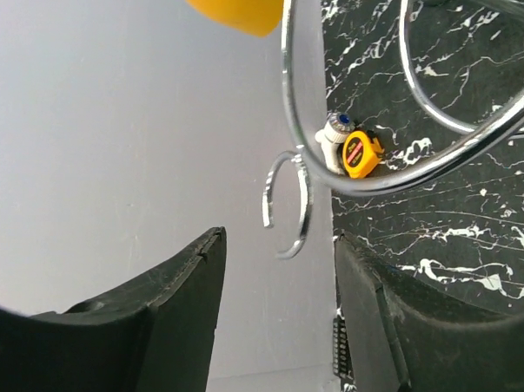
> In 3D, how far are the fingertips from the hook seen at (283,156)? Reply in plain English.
About 418 millimetres from the hook seen at (283,156).
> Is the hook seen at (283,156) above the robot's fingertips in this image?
Yes.
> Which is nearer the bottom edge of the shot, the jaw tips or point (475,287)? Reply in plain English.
Point (475,287) is closer to the bottom edge than the jaw tips.
